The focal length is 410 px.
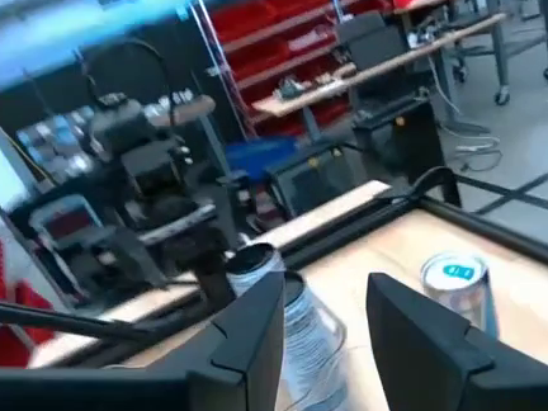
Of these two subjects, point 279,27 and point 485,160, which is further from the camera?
point 279,27

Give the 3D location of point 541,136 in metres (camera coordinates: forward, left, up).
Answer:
(2.657, -1.781, 0.461)

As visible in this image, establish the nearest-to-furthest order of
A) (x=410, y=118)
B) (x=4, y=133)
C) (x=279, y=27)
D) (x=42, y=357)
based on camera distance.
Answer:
(x=42, y=357) < (x=410, y=118) < (x=4, y=133) < (x=279, y=27)

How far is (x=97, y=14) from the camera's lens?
135.79 inches

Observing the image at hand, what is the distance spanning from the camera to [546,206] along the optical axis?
6.558 feet

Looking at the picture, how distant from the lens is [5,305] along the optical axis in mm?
576

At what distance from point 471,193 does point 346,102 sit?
137.2 centimetres

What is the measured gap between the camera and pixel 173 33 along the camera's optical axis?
11.541 ft

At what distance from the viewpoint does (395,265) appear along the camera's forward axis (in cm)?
58.4

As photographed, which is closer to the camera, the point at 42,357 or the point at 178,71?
the point at 42,357

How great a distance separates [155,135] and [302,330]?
26.6cm

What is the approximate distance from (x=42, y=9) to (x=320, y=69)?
2297mm

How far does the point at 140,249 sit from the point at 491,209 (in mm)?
2170

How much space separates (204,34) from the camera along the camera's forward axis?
138.66 inches

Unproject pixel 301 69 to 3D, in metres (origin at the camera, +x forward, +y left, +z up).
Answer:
(3.617, -0.243, 1.194)

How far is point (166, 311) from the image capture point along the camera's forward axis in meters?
0.668

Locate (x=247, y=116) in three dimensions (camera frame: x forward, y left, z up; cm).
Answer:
(358.9, 22.1, 77.3)

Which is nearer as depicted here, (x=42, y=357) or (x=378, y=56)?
(x=42, y=357)

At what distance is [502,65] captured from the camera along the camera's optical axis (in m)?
3.272

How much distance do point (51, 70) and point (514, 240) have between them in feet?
11.935

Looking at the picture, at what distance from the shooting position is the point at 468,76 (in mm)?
4217

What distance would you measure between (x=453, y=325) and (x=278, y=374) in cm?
3.9

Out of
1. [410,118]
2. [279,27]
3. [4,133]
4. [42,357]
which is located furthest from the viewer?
[279,27]
